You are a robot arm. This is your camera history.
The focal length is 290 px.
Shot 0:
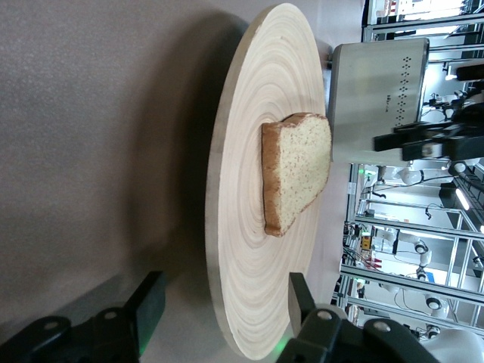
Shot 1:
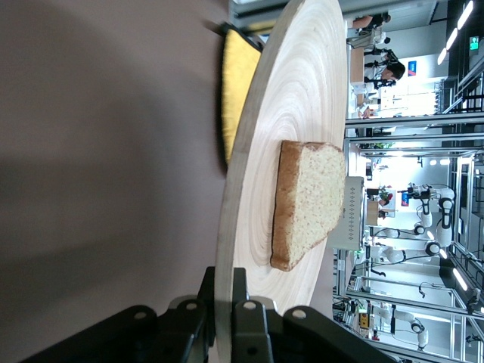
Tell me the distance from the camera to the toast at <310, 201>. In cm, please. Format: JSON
{"estimate_cm": 25.7}

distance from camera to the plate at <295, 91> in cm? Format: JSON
{"estimate_cm": 22.6}

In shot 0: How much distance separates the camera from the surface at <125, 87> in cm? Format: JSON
{"estimate_cm": 14.2}

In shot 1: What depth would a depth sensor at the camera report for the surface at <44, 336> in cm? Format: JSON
{"estimate_cm": 22.1}

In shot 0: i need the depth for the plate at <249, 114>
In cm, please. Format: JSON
{"estimate_cm": 23.2}

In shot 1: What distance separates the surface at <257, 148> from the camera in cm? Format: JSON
{"estimate_cm": 19.7}

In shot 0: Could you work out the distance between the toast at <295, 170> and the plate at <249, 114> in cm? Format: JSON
{"estimate_cm": 9.1}

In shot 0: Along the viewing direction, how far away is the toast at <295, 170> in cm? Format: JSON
{"estimate_cm": 29.8}

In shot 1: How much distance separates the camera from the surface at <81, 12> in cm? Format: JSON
{"estimate_cm": 24.0}

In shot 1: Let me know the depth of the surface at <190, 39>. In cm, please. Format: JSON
{"estimate_cm": 37.6}

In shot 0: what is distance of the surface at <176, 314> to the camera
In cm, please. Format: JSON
{"estimate_cm": 20.1}

